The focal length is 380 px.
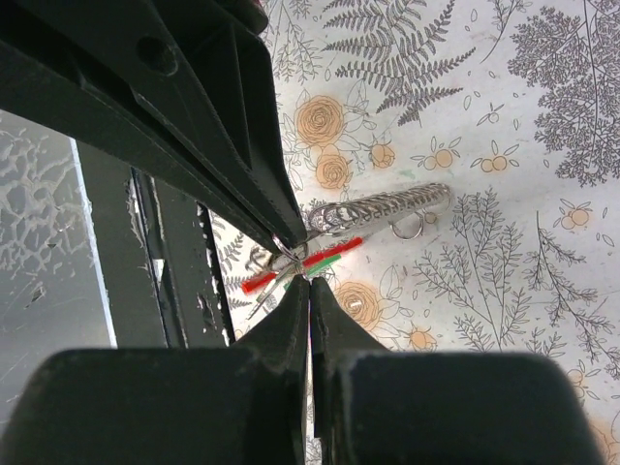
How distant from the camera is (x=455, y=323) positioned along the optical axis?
267 millimetres

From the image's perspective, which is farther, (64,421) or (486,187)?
(486,187)

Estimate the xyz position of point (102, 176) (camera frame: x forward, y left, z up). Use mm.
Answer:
(356, 200, 57)

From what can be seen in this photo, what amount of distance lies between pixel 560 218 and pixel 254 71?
0.711ft

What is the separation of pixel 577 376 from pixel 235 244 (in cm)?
26.3

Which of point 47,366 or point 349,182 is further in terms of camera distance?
point 349,182

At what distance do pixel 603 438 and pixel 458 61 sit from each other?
0.875 feet

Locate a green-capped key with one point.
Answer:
(325,262)

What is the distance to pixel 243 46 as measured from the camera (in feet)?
0.454

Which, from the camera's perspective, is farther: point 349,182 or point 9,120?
point 9,120

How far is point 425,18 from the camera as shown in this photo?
0.877ft

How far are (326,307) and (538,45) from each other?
0.248m

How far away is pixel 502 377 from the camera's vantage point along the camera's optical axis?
3.3cm

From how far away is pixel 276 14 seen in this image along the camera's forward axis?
0.990 feet

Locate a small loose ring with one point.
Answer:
(407, 229)

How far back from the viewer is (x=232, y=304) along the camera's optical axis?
12.67 inches

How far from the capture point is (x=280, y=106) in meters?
0.303

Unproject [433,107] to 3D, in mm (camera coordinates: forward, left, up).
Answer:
(268, -85, 92)

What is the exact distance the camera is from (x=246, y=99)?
14.2 cm
